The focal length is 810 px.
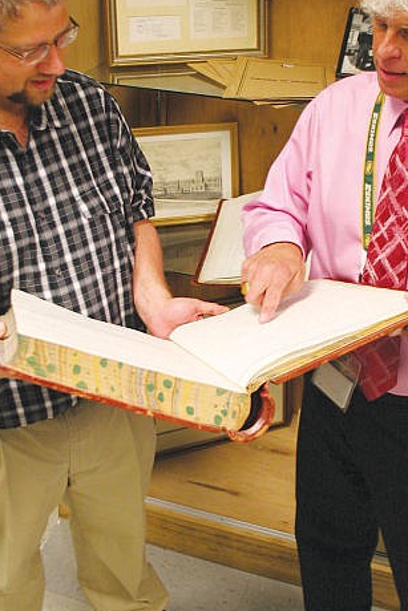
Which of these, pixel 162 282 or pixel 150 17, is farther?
pixel 150 17

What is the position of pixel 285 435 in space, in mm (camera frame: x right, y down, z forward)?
(242, 385, 2421)

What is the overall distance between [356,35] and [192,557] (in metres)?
1.43

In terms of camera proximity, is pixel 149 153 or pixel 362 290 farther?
pixel 149 153

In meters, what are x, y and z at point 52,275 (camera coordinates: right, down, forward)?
(-0.26, -0.05, 1.38)

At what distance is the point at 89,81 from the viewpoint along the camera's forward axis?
4.94ft

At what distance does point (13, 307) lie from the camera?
3.87 feet

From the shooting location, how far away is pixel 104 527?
1778 mm

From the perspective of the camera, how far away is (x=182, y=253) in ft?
7.15

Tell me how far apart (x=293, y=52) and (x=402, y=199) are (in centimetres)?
96

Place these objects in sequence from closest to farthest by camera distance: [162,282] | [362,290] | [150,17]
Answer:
[362,290] → [162,282] → [150,17]

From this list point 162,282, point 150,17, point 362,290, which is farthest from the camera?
point 150,17

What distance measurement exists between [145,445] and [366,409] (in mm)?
541

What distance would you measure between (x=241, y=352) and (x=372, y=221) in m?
0.33

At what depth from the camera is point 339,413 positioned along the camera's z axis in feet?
5.00

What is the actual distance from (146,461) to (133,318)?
0.40 meters

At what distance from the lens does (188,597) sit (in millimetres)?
2112

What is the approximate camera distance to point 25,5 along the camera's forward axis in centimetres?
118

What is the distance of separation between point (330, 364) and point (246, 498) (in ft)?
2.86

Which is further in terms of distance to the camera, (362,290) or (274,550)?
(274,550)

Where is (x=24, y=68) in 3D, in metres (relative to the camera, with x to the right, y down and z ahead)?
(-0.28, -0.37, 1.24)

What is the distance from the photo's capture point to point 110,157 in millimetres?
1500

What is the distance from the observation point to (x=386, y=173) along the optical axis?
4.19ft
